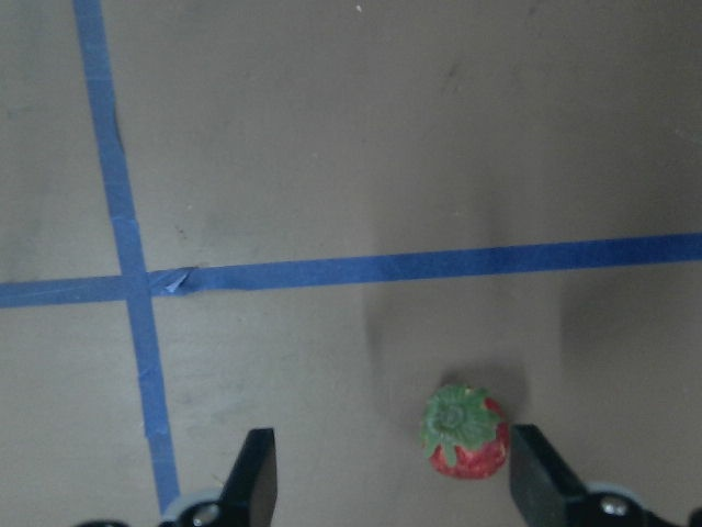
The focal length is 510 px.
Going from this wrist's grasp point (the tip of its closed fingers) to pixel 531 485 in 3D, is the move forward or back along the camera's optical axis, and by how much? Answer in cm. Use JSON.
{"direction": "back", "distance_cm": 2.9}

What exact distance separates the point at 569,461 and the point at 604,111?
13.0 centimetres

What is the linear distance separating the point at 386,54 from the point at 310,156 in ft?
0.143

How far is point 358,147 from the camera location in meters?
0.181

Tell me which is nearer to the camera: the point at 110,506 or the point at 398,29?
the point at 398,29

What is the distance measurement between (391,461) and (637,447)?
3.71 inches

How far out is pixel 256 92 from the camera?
18.0 cm

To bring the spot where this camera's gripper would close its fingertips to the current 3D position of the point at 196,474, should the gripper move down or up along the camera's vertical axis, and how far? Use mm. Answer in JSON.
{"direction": "down", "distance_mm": 28}

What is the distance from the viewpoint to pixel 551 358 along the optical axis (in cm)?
18.9

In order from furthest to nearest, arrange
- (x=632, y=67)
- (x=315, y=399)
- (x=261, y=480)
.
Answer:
(x=315, y=399)
(x=632, y=67)
(x=261, y=480)

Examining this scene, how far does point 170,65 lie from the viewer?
0.181 meters

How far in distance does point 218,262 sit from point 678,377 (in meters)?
0.176

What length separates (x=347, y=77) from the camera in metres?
0.177

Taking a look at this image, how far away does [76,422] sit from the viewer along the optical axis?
0.686 ft

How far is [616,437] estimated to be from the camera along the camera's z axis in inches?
7.59

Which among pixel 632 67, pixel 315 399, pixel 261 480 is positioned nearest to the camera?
pixel 261 480

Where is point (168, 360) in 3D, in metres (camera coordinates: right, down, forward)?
(-0.073, 0.038, 0.201)

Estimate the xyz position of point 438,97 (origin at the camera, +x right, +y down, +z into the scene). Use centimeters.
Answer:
(3.0, -5.8, 17.6)

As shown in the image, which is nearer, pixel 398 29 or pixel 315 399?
pixel 398 29

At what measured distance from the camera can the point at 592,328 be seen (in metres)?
0.186

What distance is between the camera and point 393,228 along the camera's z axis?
7.29 inches

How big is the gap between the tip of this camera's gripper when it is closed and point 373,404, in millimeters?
38

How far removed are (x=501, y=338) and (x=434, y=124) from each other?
0.269ft

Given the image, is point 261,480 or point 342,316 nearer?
point 261,480

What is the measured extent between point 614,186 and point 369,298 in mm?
95

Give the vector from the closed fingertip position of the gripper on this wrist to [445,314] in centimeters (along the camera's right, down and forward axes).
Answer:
(2.3, -4.0, 2.9)

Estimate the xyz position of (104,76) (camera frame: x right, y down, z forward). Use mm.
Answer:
(-89, -68, 183)
